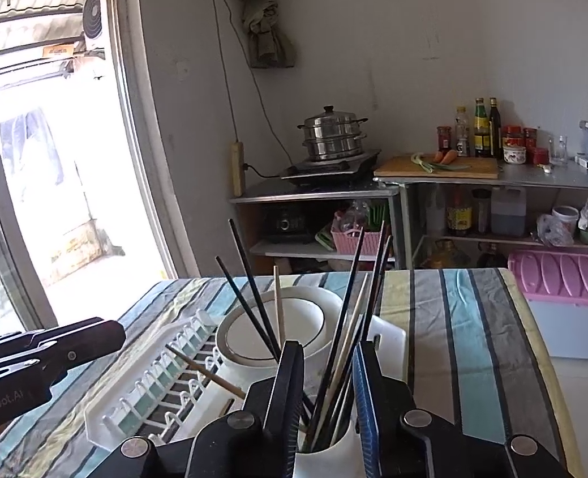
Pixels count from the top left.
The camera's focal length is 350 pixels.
<question>What's the depth to pixel (112, 257)?</question>
<answer>Approximately 3.34 metres</answer>
<question>Identify the one closer to the camera: pixel (81, 155) or pixel (415, 63).</question>
<answer>Pixel (415, 63)</answer>
<question>How far from the camera would you say pixel (466, 476) is?</question>
<answer>Approximately 0.05 metres</answer>
